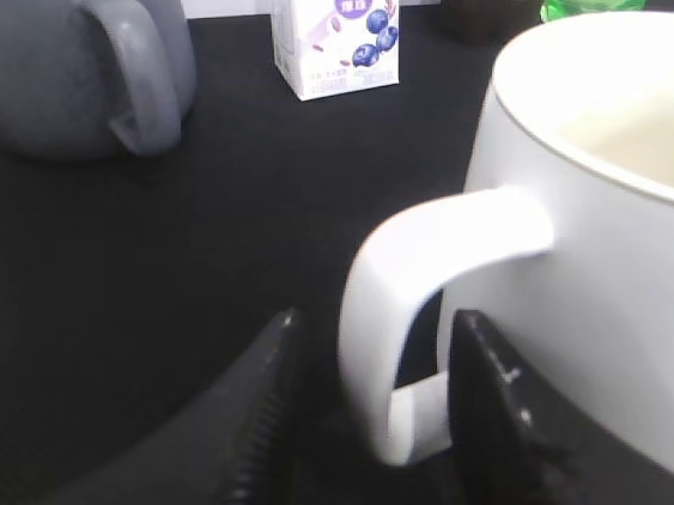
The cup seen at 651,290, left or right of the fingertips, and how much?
3.6 cm to the right.
